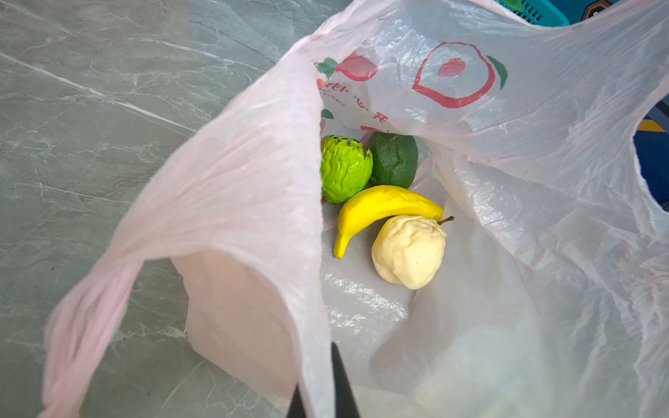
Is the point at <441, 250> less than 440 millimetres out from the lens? yep
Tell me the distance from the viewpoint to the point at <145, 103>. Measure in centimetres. 34.9 centimetres
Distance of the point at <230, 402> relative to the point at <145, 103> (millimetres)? 336 millimetres
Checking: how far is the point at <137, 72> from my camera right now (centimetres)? 36.5 centimetres
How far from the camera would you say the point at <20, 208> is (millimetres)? 269 millimetres
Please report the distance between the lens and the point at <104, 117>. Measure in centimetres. 32.8 centimetres
